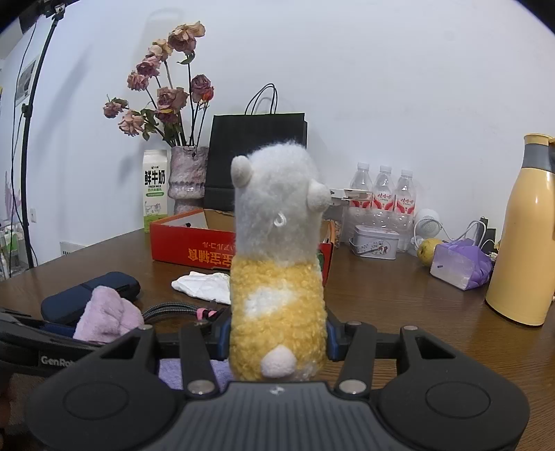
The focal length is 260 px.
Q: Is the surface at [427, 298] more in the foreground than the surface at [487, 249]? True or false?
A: True
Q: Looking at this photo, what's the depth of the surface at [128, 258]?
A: Roughly 45.0 cm from the viewpoint.
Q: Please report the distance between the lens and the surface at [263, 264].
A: 11.7 cm from the camera.
